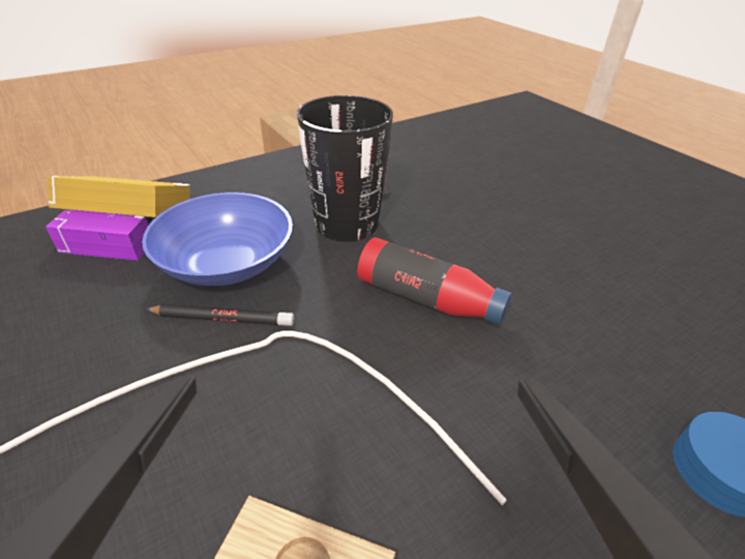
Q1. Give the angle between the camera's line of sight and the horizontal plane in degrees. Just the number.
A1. 40

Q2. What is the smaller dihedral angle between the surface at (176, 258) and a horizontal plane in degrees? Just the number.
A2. 39

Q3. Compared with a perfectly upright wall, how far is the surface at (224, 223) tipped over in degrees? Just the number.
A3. 46

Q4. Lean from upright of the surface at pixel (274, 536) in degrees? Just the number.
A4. 90

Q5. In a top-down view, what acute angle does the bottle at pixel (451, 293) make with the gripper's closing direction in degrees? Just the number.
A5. 30

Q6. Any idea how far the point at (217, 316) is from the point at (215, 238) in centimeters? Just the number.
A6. 12

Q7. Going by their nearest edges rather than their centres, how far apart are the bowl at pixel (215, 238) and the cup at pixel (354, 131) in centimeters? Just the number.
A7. 3

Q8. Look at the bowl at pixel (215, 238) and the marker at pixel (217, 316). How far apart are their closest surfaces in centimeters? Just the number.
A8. 2

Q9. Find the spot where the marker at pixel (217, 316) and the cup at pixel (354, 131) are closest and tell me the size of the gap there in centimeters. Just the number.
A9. 12

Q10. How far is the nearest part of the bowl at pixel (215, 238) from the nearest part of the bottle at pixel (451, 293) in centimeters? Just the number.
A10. 7

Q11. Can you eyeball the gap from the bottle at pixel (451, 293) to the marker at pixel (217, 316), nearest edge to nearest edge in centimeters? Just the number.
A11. 7

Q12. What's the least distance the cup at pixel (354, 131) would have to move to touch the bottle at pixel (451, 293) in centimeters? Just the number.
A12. 4

